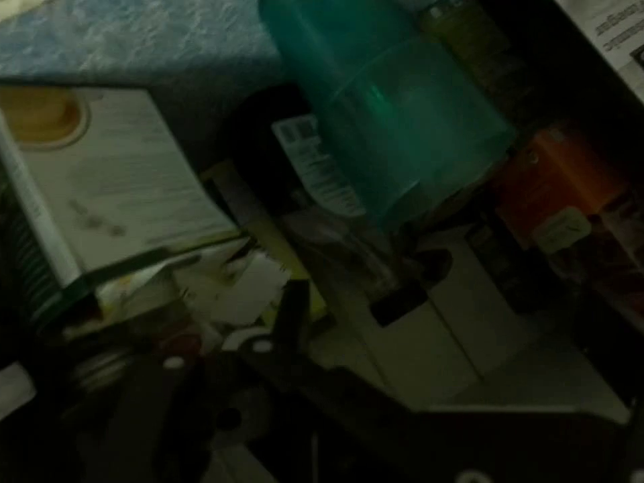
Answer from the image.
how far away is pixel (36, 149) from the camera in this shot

~22.4 cm

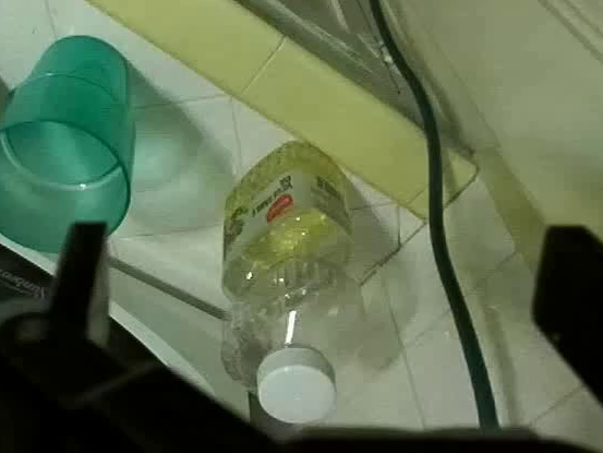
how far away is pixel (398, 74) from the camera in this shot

~63.2 cm

